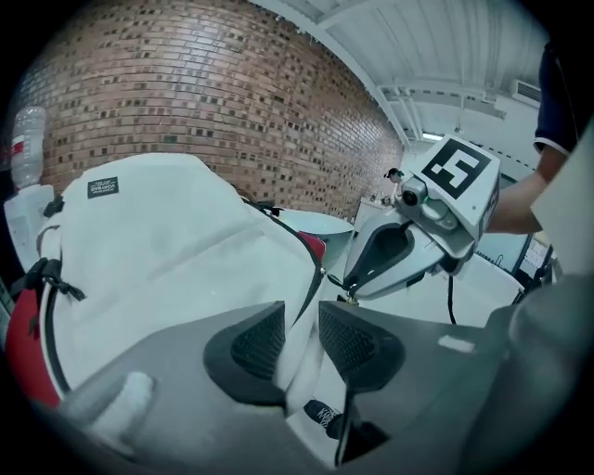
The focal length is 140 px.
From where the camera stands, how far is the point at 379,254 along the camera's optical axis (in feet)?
0.54

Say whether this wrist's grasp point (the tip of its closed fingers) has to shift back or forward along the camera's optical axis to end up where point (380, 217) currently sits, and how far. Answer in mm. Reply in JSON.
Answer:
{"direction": "forward", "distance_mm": 53}

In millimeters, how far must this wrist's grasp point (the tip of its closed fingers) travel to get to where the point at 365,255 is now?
89

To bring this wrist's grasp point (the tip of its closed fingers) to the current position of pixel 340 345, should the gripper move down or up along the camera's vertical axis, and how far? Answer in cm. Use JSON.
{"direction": "down", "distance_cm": 2.4}

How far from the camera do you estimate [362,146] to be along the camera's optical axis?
5.753 feet

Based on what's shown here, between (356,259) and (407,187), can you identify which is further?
(356,259)

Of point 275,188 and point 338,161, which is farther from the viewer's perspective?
point 338,161

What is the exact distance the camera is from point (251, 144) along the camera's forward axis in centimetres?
94.5

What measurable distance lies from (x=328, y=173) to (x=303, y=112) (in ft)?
2.37

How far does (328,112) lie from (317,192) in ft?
2.94

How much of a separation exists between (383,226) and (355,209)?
7.867 feet

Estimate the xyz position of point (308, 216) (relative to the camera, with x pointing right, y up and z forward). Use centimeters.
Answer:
(12.1, 19.3, 158.4)

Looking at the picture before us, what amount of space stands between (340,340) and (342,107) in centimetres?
200.3

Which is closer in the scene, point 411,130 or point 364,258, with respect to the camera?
point 364,258

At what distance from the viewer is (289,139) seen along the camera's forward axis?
1.11 metres

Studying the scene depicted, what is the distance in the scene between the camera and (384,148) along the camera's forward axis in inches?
86.76

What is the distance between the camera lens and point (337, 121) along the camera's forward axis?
1.31 meters

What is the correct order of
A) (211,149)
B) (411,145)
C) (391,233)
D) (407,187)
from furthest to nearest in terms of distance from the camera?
(411,145)
(211,149)
(391,233)
(407,187)

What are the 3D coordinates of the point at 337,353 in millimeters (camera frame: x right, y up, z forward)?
(28, -87, 81)

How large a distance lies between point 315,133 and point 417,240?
150.1 cm

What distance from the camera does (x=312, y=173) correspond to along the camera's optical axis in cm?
144.0

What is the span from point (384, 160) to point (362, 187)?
0.95m

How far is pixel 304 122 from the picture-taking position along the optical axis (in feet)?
3.64

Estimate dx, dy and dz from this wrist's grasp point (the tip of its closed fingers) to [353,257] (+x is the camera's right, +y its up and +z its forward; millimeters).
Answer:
(58, 25, 50)

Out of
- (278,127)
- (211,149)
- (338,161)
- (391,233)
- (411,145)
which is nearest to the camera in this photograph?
(391,233)

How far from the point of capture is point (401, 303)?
1176mm

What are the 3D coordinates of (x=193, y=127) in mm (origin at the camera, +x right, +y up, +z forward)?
(-674, 686, 650)
